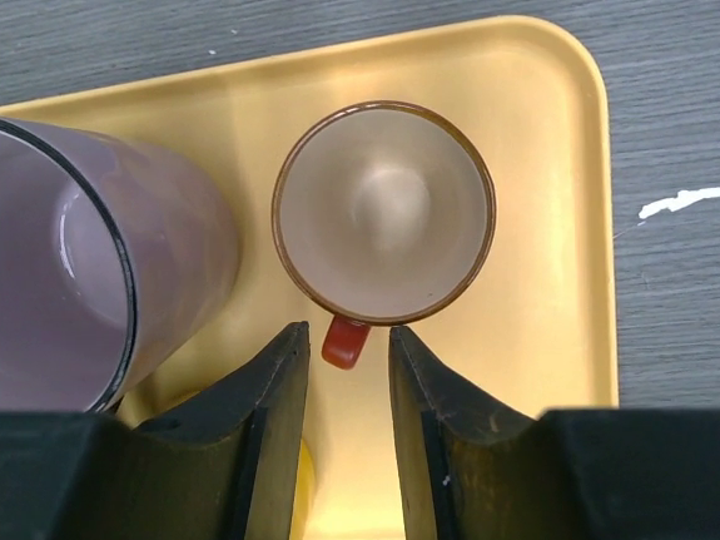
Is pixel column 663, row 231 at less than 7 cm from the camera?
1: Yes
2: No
2: No
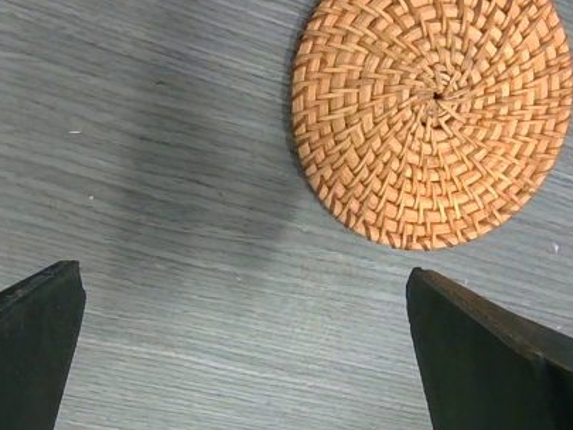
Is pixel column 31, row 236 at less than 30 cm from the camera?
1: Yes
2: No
1: Yes
